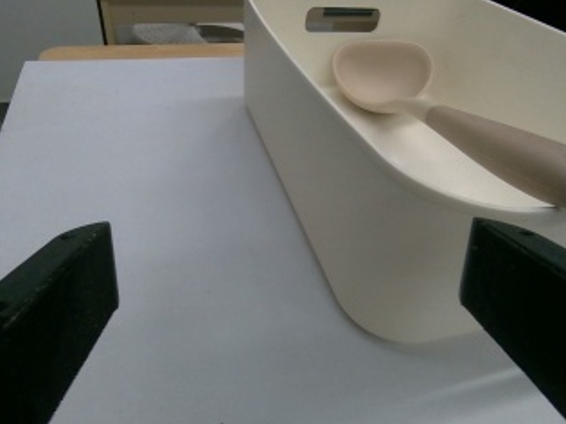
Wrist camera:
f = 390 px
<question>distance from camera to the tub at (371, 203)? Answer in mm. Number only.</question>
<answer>149</answer>
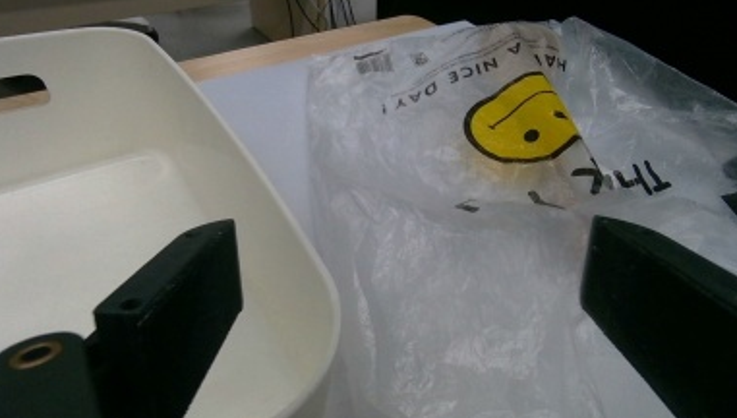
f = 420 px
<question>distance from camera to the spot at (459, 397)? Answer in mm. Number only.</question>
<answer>201</answer>
